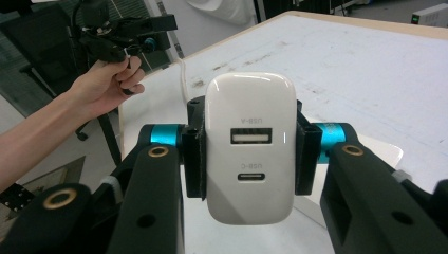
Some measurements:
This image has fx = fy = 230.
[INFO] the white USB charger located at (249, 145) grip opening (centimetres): 3.3
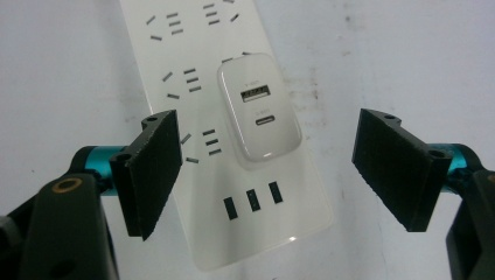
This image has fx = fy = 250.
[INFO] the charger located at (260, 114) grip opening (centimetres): 2.6
